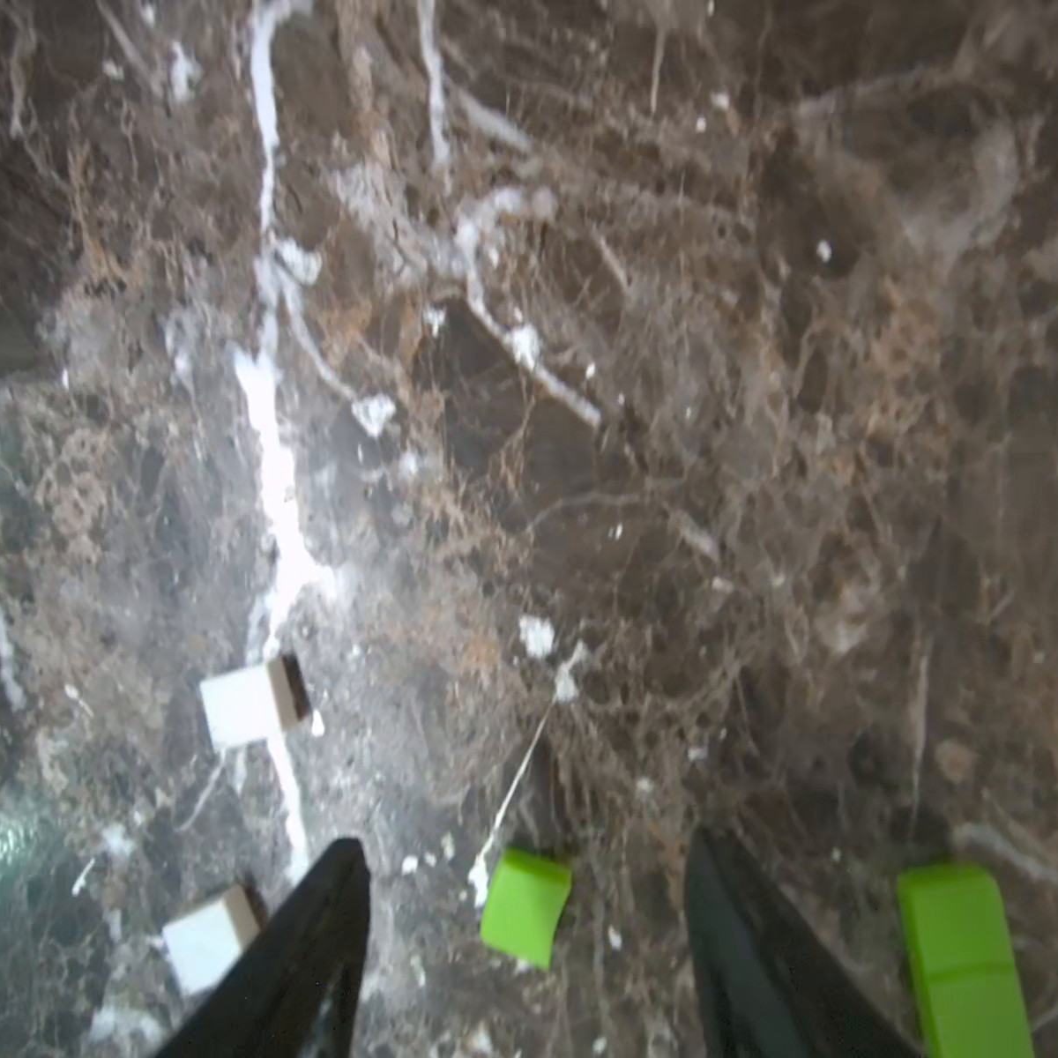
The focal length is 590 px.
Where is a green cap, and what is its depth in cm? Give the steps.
Position in the image: (526, 905)
Edges: (487, 896), (561, 916)
Size in pixels = √((561 - 487)² + (916 - 896)²) = 77 px
Physical size ≈ 1.7 cm
Distance from the camera = focal length × physical size / size in pixels = 590 × 1.7 / 77 = 13.0 cm
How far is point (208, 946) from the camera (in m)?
0.141
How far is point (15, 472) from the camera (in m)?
0.152
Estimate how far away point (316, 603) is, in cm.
14.5
